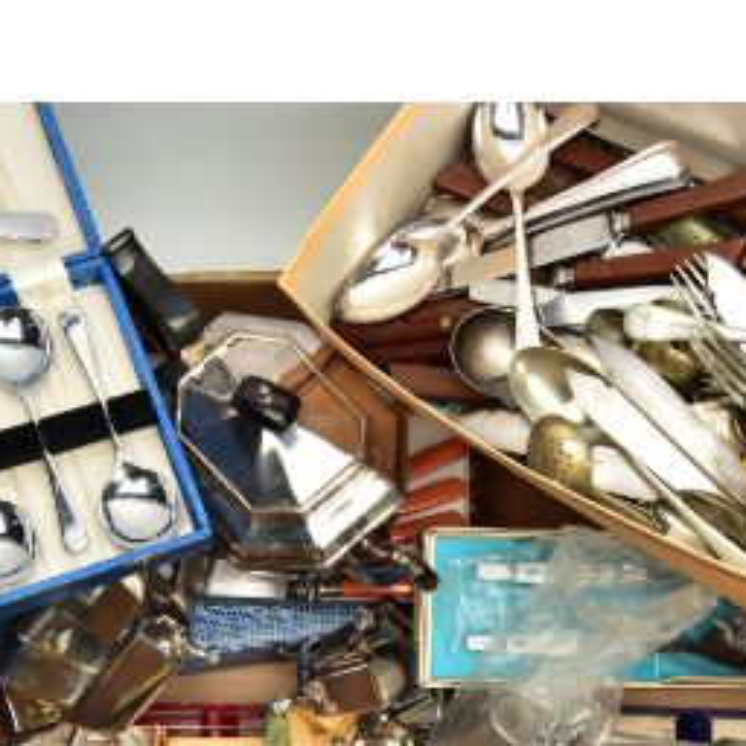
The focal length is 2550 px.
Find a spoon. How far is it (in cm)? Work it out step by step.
Location: (435, 243)
Edges: (342, 319), (593, 106)
Size in pixels = √((593 − 342)² + (319 − 106)²) = 329 px
True size ≈ 19.4 cm
Depth = focal length × true size ÷ size in pixels = 2550 × 19.4 ÷ 329 = 150.4 cm
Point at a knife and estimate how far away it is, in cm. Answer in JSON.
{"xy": [633, 220], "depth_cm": 150.2}
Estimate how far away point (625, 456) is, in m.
1.417
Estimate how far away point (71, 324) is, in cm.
144.7
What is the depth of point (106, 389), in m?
1.442
